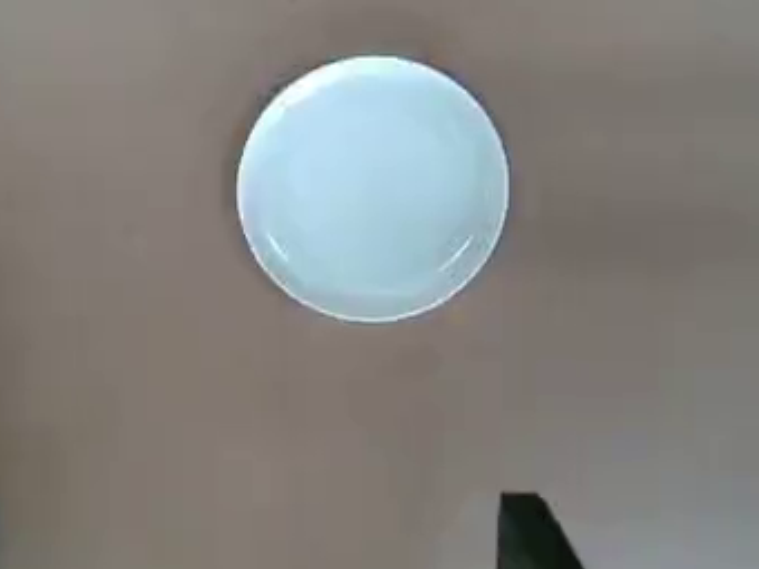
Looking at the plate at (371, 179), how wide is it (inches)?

7.3 in

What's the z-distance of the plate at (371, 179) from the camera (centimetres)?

59.9 cm

